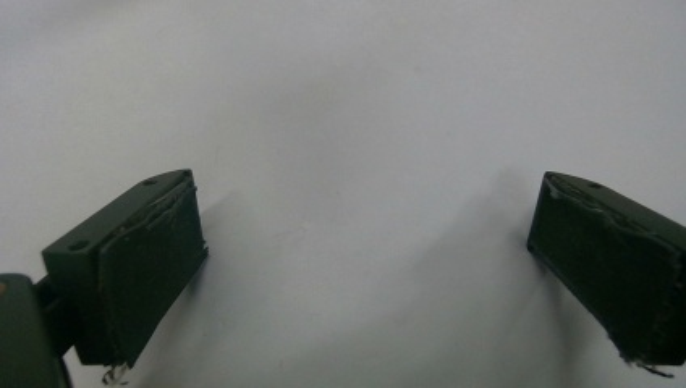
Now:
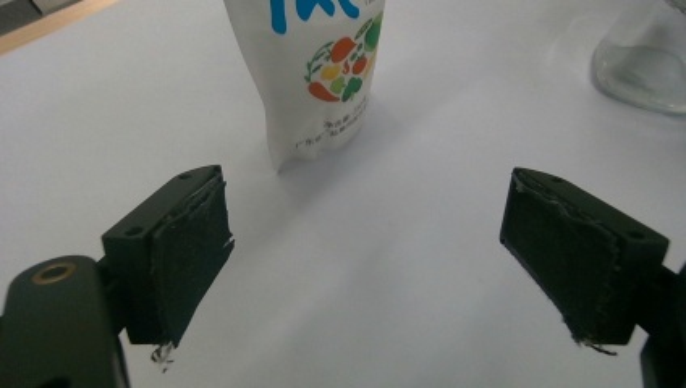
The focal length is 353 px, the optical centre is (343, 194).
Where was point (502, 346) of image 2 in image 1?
[428, 155]
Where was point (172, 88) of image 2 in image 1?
out of view
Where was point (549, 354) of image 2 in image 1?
[501, 172]
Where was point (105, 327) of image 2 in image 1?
on the gripper
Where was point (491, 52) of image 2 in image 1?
out of view
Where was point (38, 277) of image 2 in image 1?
on the gripper
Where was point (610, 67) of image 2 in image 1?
out of view
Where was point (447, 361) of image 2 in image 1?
[335, 166]
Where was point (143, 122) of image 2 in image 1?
out of view
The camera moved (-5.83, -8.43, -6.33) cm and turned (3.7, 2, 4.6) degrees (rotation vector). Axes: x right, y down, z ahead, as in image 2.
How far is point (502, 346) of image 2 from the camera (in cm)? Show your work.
Same point in image 1: (428, 155)
Lens distortion: small
With the camera's turn undone = (428, 155) rotated by (-3.7, -2, -4.6) degrees = (412, 172)
Disparity in y = 172 − 346 = -174 px
Pixels from centre = 172 − 194 = -22 px
Depth = (focal length × move down − pixels from centre × move ahead) / disparity = (353 × (-8.43) − (-22) × (-6.33)) / (-174) = (-2975.79 − 139.26) / (-174) = -3115.05 / (-174) = 17.9 cm
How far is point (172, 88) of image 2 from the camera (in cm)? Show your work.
Same point in image 1: out of view, so can't triangulate
Depth by eye ≈ 25.2 cm
